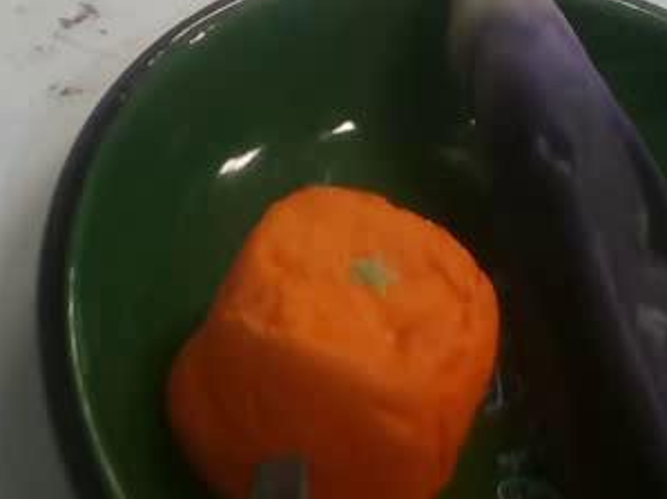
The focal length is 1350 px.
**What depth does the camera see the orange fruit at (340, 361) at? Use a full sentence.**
The depth at the orange fruit at (340, 361) is 24.3 centimeters.

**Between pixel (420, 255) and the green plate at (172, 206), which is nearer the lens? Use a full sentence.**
Comparing the green plate at (172, 206) and pixel (420, 255), the smaller distance from the camera belongs to pixel (420, 255).

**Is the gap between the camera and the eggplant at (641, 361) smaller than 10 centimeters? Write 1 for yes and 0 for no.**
0

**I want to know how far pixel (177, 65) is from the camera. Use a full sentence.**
The camera is separated from pixel (177, 65) by 30.5 centimeters.

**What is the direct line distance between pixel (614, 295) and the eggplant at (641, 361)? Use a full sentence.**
As the crow flies, pixel (614, 295) to the eggplant at (641, 361) is 1.7 centimeters.

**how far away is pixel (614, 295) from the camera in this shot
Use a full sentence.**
The camera sees pixel (614, 295) at a depth of 28.6 centimeters.

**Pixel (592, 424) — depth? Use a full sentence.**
The estimated depth of pixel (592, 424) from the camera is 28.1 centimeters.

